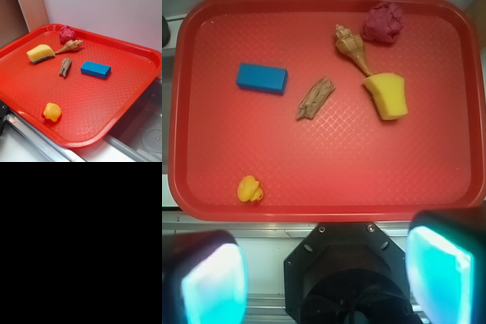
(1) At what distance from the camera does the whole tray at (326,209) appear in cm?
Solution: The camera is 27.5 cm from the whole tray at (326,209).
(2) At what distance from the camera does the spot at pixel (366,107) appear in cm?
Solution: The camera is 29.0 cm from the spot at pixel (366,107).
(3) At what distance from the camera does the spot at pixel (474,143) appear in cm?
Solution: The camera is 28.4 cm from the spot at pixel (474,143).
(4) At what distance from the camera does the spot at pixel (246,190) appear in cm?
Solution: The camera is 26.0 cm from the spot at pixel (246,190).
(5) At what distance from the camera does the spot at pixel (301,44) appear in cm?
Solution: The camera is 29.5 cm from the spot at pixel (301,44).
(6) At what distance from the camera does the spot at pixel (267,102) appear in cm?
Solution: The camera is 28.9 cm from the spot at pixel (267,102).
